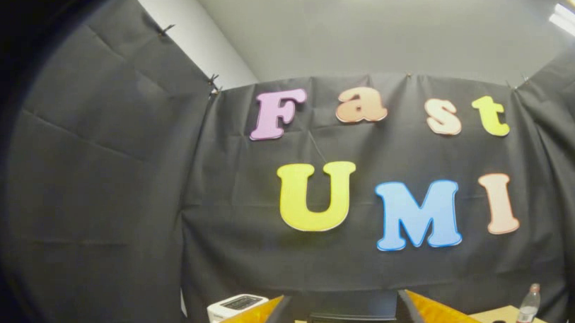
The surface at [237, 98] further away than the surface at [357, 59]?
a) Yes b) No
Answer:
b)
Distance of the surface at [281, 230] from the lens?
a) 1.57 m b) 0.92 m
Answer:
b)
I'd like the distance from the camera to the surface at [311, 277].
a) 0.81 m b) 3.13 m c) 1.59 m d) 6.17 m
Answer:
a)
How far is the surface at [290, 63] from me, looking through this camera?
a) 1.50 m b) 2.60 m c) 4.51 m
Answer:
b)
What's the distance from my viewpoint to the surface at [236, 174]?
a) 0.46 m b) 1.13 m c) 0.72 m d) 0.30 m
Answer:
b)
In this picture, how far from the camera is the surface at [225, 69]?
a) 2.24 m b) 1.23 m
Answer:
a)
